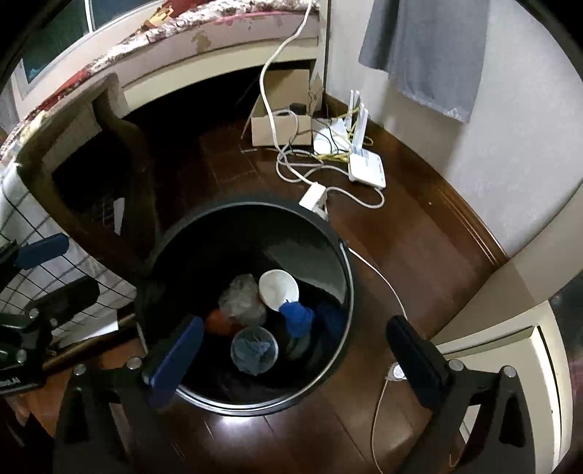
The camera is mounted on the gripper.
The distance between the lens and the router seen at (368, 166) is 58.9 cm.
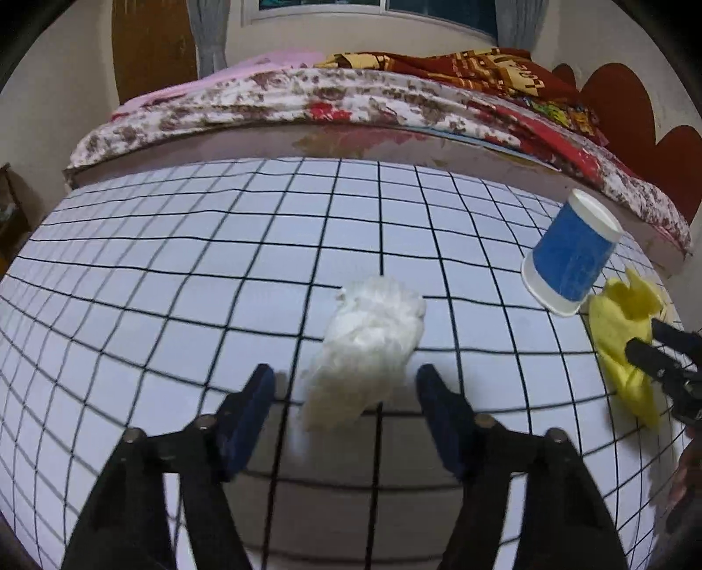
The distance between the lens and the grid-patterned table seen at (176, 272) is 17.2 cm.
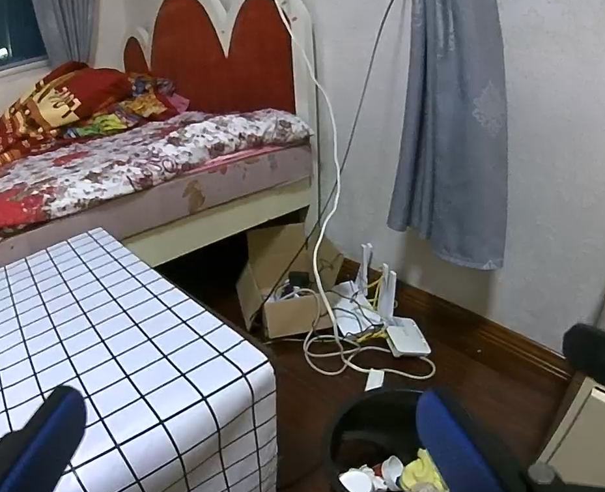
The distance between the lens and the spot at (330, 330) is 110.5 cm.
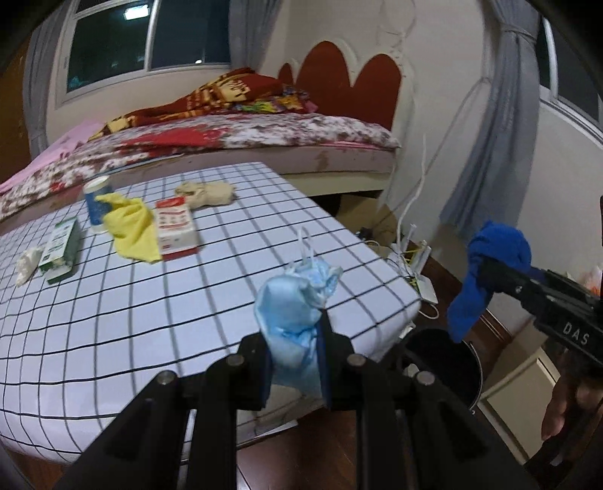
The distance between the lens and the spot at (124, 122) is 86.9 cm.
